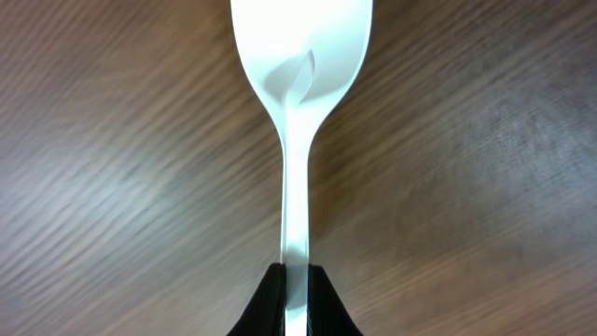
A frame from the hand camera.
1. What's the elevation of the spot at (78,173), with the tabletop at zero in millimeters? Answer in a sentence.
It's 0 mm up.
